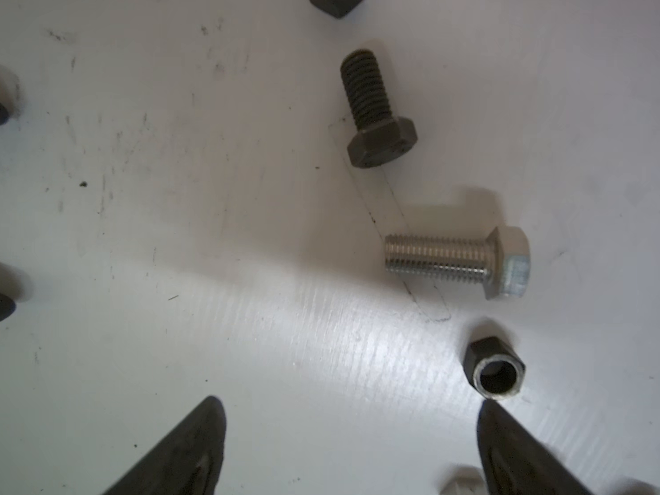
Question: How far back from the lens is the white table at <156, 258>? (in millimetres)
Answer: 142 millimetres

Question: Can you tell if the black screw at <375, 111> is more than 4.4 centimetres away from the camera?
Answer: yes

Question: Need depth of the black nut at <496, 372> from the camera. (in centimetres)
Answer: 12.2 centimetres

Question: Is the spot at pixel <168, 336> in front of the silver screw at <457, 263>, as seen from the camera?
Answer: no

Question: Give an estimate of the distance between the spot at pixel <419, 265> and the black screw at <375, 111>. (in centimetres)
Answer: 5.3 centimetres

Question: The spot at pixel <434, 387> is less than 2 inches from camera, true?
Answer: no

